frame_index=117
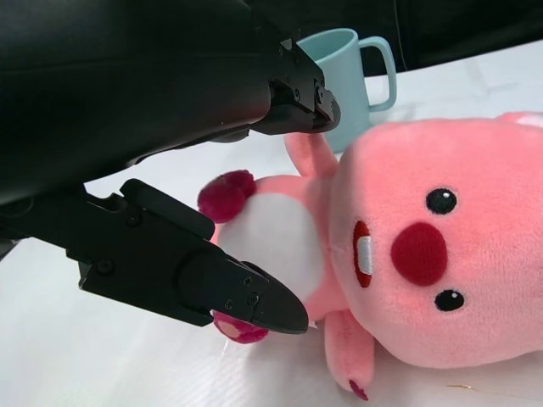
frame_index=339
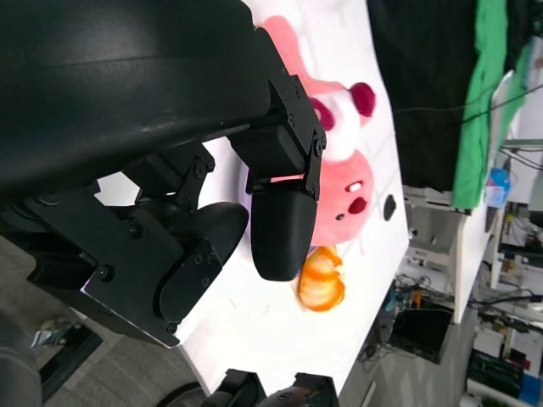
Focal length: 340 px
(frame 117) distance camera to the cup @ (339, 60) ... 0.29 metres
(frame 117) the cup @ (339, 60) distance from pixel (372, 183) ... 0.18 metres
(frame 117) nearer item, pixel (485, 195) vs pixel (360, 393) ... pixel (485, 195)
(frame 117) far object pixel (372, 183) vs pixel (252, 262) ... pixel (252, 262)
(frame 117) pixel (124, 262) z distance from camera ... 0.08 metres
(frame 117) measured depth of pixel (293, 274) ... 0.17 metres
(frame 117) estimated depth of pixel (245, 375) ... 0.21 metres
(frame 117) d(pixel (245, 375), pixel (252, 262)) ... 0.09 metres
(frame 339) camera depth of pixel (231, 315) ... 0.38 metres
